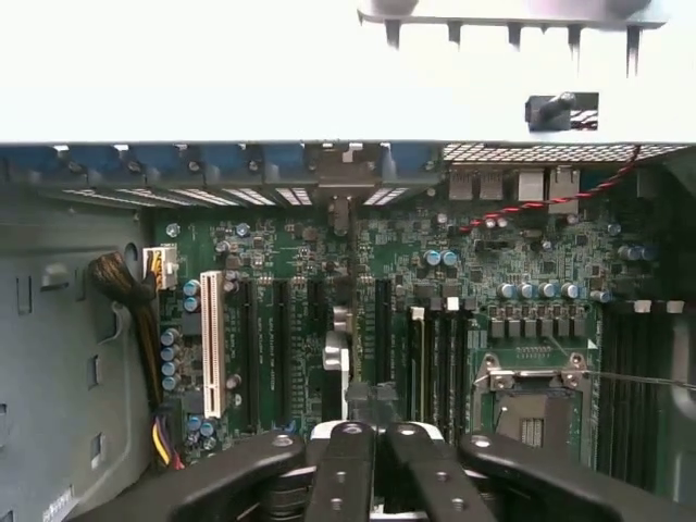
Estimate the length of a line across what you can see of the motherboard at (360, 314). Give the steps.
True size ≈ 27.4 cm
Edges: (160, 313), (602, 317)
Apparent size = √((602 - 160)² + (317 - 313)²) = 442 px
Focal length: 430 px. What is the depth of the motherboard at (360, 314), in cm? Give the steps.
Distance = focal length · true size / apparent size = 430 · 27.4 / 442 = 26.7 cm
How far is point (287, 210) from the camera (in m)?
0.256
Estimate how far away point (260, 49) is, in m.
0.269
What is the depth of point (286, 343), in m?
0.258
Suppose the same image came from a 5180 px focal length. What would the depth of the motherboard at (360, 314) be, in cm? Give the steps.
Distance = focal length · true size / apparent size = 5180 · 27.4 / 442 = 321.1 cm
